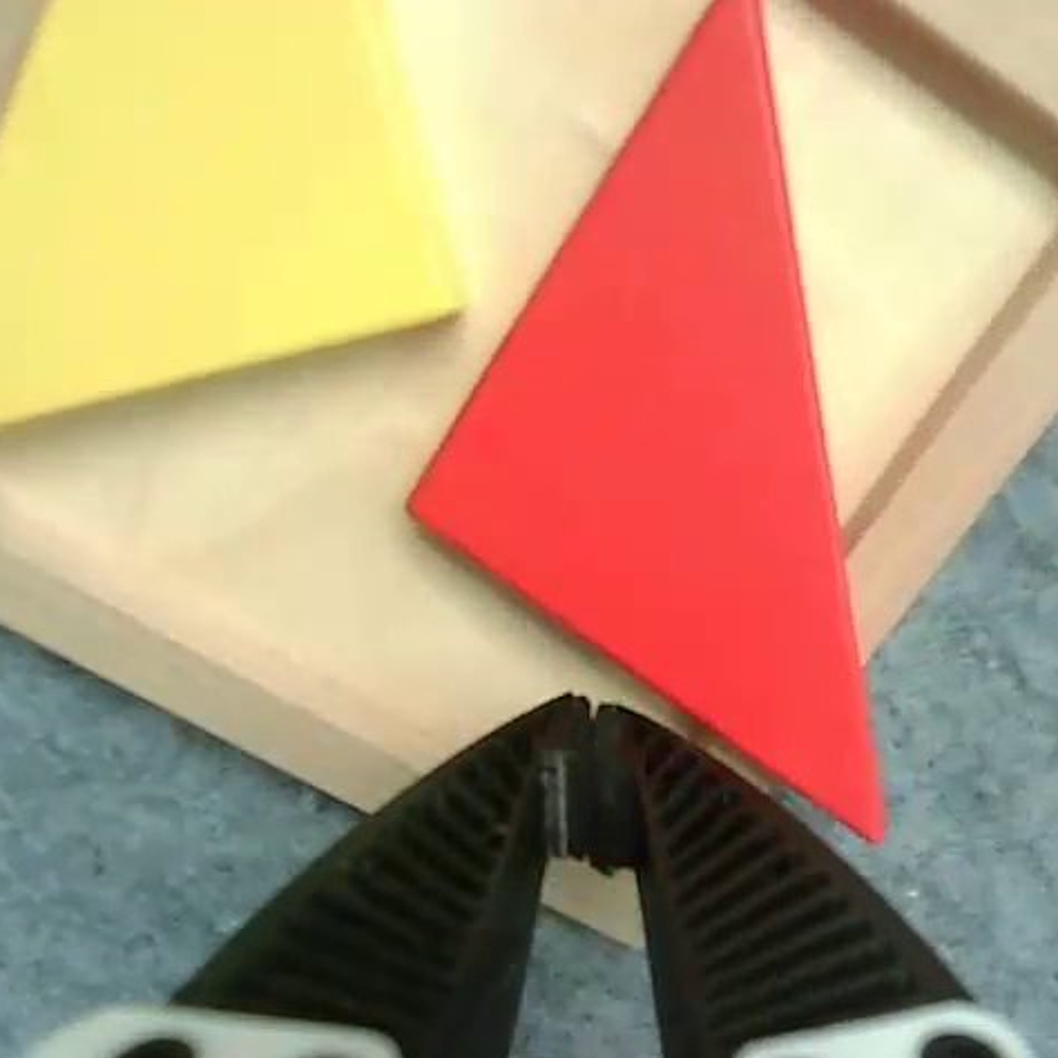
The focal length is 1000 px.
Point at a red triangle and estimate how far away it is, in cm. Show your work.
Pixel: (630, 467)
Endpoints: (424, 475), (817, 415)
Apparent size = √((817 − 424)² + (475 − 415)²) = 398 px
Actual size ≈ 4.4 cm
Distance = focal length × actual size ÷ apparent size = 1000 × 4.4 ÷ 398 = 11.1 cm
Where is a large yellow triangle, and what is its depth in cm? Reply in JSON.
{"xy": [204, 199], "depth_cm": 10.4}
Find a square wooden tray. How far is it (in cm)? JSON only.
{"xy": [1003, 172], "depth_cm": 10.9}
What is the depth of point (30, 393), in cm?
11.0
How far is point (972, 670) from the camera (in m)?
0.130
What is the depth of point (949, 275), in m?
0.112
